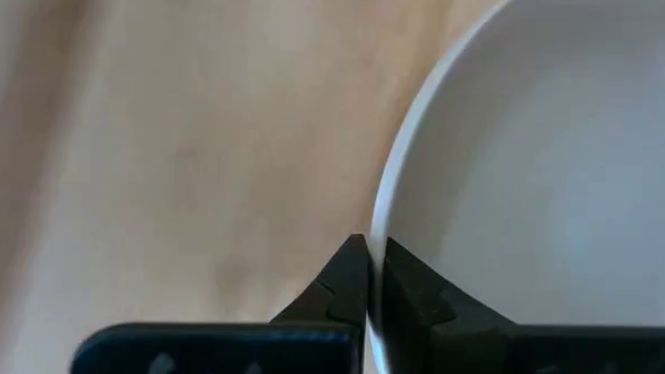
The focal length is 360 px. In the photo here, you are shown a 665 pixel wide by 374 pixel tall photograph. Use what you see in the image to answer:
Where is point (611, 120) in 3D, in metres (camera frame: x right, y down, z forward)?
(0.108, -0.026, 0.135)

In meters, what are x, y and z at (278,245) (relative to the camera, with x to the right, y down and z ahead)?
(-0.017, 0.018, 0.113)

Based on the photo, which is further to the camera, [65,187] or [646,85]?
[646,85]

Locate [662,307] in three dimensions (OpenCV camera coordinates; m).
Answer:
(0.145, 0.053, 0.153)

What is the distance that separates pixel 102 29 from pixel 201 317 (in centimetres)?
8.4

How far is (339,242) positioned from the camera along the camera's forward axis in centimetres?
11.9

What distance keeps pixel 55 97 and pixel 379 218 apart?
0.091m

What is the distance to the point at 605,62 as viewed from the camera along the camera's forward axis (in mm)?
128

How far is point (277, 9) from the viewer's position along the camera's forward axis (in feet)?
0.346

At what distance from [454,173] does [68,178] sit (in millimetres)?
114

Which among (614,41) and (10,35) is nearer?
(10,35)

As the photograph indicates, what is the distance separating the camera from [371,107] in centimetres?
11.7

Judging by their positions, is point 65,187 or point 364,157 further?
point 364,157

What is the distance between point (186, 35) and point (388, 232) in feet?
0.264

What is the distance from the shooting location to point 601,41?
0.125m

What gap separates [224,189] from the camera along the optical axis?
107 mm

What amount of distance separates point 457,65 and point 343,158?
0.149 feet

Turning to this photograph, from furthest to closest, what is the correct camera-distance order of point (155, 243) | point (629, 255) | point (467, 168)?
point (629, 255), point (467, 168), point (155, 243)

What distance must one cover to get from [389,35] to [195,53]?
6.0cm

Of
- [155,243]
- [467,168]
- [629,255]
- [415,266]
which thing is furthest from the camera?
[629,255]

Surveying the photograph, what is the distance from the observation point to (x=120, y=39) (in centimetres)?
9.5

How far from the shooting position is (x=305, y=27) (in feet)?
0.355

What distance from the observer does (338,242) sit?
0.391 feet
